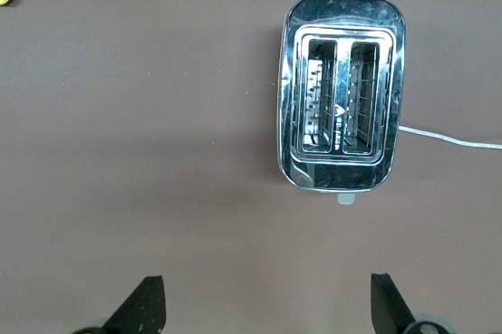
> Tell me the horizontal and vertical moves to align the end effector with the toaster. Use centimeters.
Slide 7.7 cm to the right and 9.2 cm up.
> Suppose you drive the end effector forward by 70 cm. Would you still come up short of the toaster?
No
